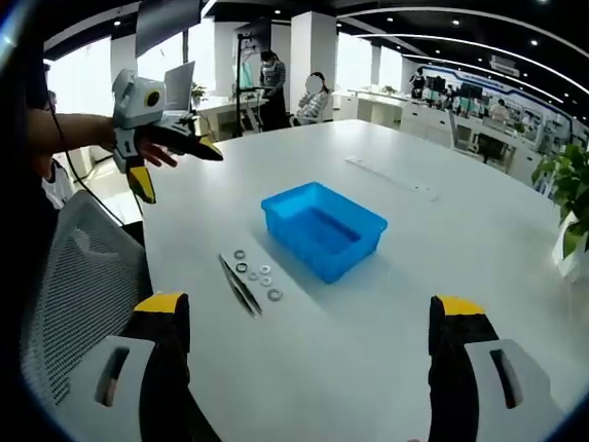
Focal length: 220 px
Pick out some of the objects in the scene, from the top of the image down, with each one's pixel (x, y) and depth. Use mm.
- computer monitor: [255, 37]; 1520 mm
- computer monitor: [178, 81]; 736 mm
- green potted plant: [197, 91]; 2541 mm
- white plastic strip: [430, 194]; 493 mm
- blue plastic bin: [330, 232]; 363 mm
- metal tweezers: [242, 292]; 252 mm
- metal washer: [274, 295]; 254 mm

